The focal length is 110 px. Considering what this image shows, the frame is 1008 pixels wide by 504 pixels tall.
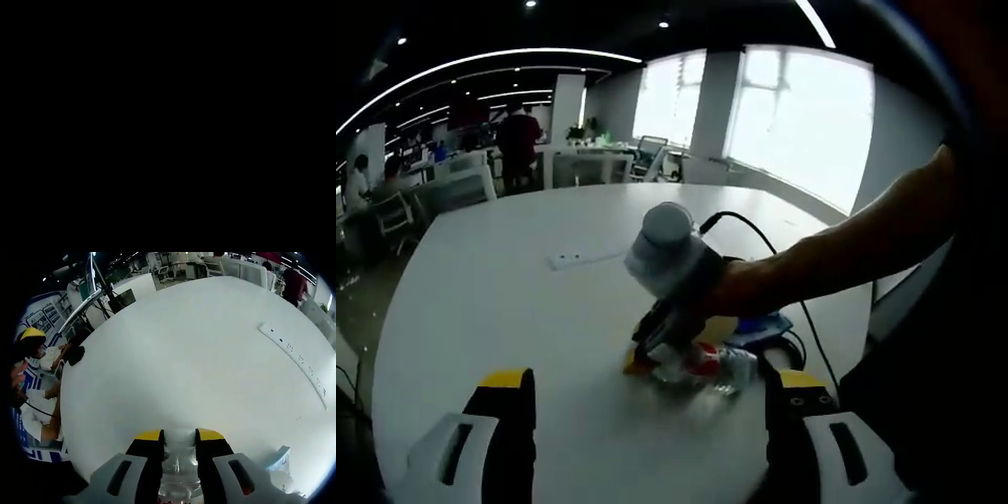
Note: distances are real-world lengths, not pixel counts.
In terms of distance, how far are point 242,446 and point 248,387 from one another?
0.289 feet

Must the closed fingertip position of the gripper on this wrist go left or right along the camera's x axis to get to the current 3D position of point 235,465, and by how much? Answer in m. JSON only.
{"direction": "right", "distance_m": 0.025}

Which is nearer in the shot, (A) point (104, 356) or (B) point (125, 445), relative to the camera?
(B) point (125, 445)

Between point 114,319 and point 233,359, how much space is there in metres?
0.428

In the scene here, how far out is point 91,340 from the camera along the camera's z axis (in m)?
0.300

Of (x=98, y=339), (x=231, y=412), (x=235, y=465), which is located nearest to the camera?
(x=235, y=465)

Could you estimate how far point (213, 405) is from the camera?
143 millimetres

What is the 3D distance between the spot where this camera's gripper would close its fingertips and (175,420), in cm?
2.1

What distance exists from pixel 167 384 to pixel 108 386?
12.5cm

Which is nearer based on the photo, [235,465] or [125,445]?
[235,465]

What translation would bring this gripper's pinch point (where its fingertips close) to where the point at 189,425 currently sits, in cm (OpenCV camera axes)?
(0.5, 0.4, 1.0)

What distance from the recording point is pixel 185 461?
0.316ft

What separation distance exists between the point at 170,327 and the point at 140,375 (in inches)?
5.06

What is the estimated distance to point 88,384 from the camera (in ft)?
0.673

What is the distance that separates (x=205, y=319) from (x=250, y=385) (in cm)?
17.9

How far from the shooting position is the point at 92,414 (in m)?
0.168

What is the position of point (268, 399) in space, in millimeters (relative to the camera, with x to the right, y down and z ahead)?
(144, 30, 128)

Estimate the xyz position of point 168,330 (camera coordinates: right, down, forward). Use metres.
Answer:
(-0.020, -0.111, 0.228)

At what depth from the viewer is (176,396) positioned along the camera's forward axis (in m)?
0.158

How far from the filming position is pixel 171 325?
0.764 feet

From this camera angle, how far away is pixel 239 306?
24.5 cm

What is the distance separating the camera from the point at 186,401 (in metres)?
0.152

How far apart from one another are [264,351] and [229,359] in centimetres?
8.8

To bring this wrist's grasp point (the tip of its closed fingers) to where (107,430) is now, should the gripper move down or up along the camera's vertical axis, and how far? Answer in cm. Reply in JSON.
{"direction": "down", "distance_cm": 3.2}

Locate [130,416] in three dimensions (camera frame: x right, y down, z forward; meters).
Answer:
(-0.072, 0.057, 0.155)

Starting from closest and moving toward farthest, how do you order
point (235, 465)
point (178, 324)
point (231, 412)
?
point (235, 465), point (231, 412), point (178, 324)

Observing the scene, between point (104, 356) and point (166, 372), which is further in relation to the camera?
point (104, 356)
